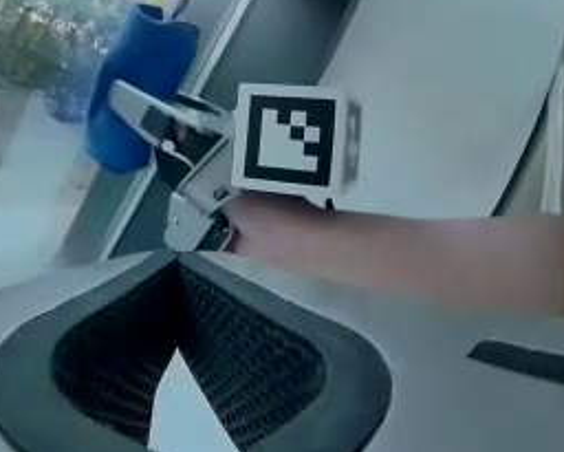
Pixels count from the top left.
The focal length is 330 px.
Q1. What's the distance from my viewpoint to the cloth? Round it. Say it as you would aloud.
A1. twenty-two centimetres

